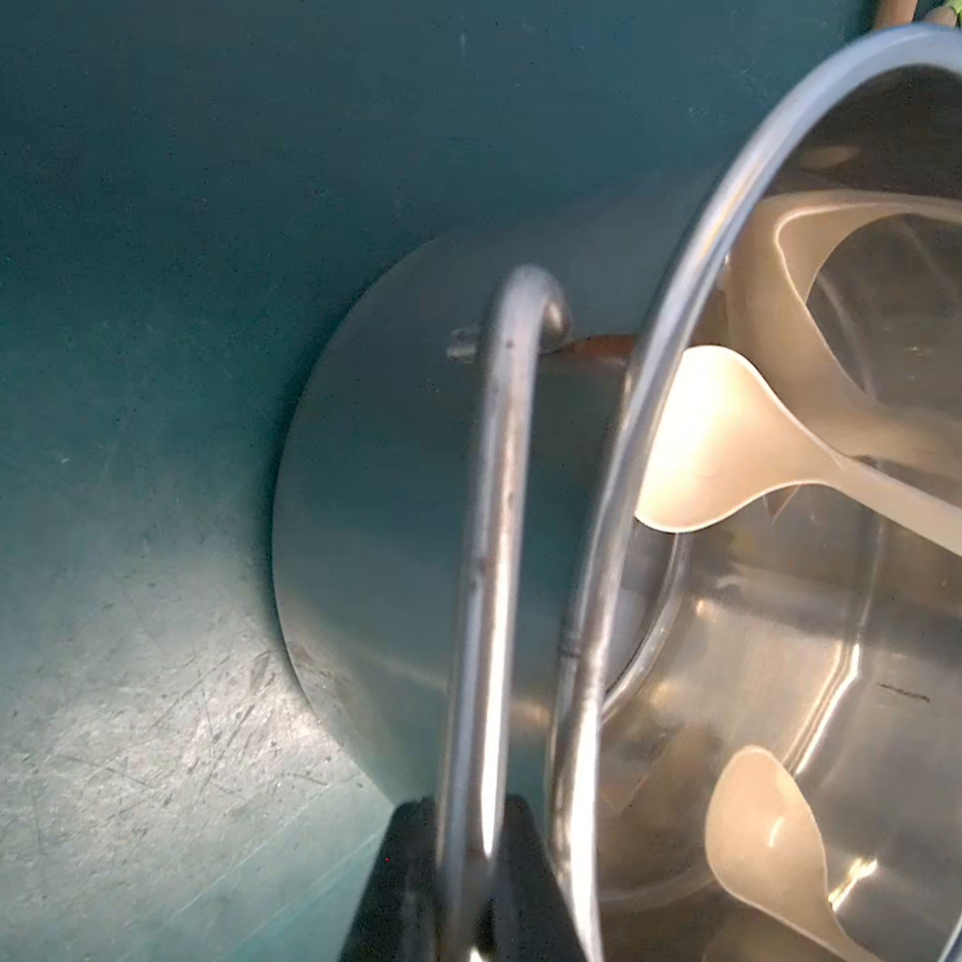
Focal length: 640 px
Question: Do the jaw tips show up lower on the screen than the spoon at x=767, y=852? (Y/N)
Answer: N

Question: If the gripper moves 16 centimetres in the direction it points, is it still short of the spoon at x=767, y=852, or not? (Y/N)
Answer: N

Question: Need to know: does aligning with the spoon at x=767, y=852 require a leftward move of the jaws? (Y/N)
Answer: N

